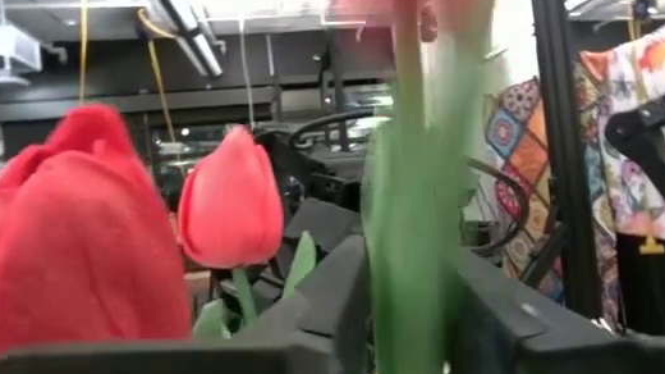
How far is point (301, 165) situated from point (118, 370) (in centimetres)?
38.9

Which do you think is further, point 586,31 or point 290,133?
point 586,31

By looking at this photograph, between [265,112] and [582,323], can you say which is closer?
[582,323]

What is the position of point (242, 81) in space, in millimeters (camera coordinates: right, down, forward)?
(-973, -1148, 4567)

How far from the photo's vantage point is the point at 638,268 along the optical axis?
2074mm

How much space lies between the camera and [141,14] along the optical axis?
12.983 feet

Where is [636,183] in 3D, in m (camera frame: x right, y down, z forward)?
(1.609, -0.017, 2.074)

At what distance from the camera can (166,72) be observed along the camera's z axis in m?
4.411

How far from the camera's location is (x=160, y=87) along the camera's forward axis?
4410mm

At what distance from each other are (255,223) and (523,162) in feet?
10.567

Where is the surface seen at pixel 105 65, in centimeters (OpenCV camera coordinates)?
(-229.6, -122.7, 432.5)

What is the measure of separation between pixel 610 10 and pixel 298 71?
11.180ft

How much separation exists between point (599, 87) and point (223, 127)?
352.9cm

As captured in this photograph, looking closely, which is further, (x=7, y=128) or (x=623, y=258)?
(x=7, y=128)

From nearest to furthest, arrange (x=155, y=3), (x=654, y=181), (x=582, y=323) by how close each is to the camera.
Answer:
(x=582, y=323), (x=654, y=181), (x=155, y=3)

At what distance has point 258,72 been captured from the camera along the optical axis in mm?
4604

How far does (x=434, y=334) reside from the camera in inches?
3.46

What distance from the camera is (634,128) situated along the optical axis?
0.619 metres

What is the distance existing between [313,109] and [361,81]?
68.7 cm

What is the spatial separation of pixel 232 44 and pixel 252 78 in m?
0.427

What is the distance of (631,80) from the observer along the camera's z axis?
6.662ft

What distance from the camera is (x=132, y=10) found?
3.915 m

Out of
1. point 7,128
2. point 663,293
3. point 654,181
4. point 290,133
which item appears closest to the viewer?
point 290,133
